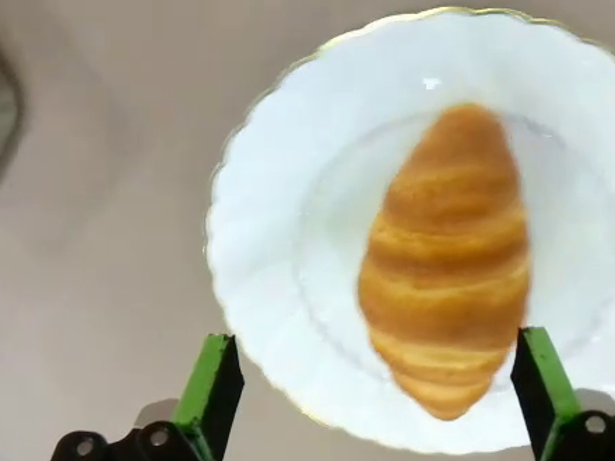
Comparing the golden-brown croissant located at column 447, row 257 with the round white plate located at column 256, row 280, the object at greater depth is the round white plate.
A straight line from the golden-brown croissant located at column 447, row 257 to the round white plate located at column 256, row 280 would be 10cm long.
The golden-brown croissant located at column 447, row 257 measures 6cm across.
